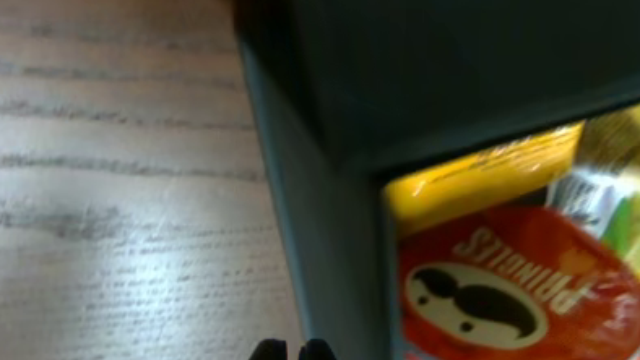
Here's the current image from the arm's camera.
deeper of point (12, 119) and point (75, 274) ... point (75, 274)
point (75, 274)–point (160, 107) distance ... 5.8 centimeters
dist point (502, 279) to point (12, 119) ... 13.1 centimeters
depth of point (160, 107) ... 13.5 centimeters
